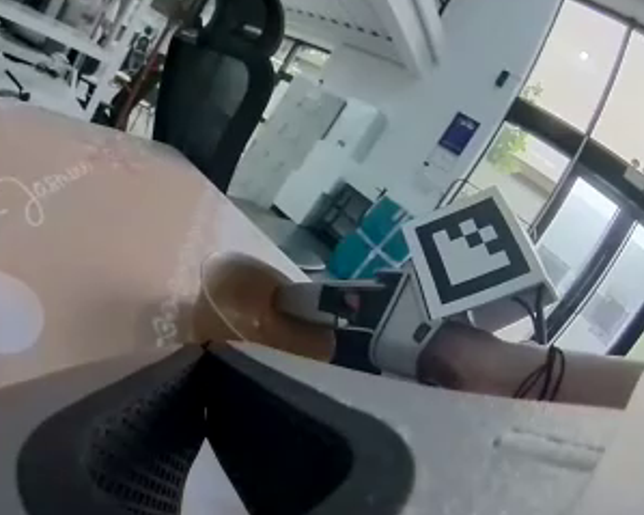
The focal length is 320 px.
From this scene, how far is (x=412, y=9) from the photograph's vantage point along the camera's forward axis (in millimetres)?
2652

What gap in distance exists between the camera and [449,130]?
362.0 centimetres

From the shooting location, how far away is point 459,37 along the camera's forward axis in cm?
345.6

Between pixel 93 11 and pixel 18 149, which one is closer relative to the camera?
pixel 18 149

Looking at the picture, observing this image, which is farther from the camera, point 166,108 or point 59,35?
point 59,35

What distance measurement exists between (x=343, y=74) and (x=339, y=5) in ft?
2.902

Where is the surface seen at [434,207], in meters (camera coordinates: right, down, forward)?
(1.244, -0.507, 3.728)

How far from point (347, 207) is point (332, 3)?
8.222 feet

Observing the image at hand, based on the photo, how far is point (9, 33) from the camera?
1095mm

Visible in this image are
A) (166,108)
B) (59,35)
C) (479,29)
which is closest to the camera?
(166,108)

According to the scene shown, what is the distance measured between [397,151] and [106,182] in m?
3.857

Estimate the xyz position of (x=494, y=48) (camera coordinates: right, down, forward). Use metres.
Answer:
(2.170, -2.223, 3.362)

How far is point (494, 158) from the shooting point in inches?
143.99

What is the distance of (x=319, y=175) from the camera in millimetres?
3763

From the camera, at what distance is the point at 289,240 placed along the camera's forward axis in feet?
10.921

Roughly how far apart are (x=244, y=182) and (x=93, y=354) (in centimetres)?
412.9

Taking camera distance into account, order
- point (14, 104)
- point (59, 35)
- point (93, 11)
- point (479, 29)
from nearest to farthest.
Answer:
point (14, 104), point (59, 35), point (93, 11), point (479, 29)

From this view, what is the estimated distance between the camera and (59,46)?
142.3 centimetres

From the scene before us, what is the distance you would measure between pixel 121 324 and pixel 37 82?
1.913 meters

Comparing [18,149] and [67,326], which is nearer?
[67,326]

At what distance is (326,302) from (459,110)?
4023mm

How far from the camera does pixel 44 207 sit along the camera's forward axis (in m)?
0.203

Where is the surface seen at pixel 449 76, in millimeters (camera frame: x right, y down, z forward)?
(1604, -1983, 3554)
